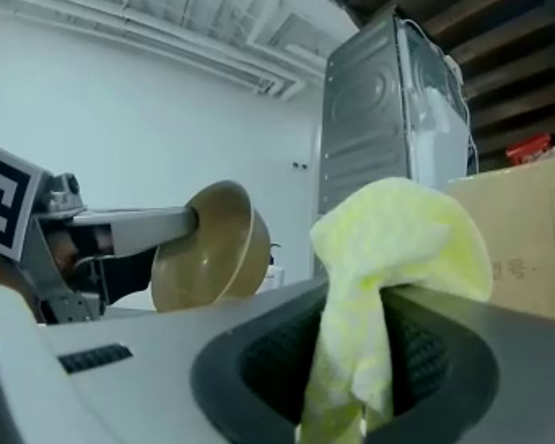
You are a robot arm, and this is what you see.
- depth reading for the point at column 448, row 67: 77.8cm.
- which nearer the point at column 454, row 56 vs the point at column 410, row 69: The point at column 410, row 69.
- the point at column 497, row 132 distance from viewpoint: 130.7cm.
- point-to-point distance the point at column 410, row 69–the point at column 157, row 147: 205.3cm.
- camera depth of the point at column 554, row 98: 77.7cm.
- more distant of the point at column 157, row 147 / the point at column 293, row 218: The point at column 293, row 218.
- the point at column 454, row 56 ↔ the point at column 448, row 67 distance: 60.2cm.
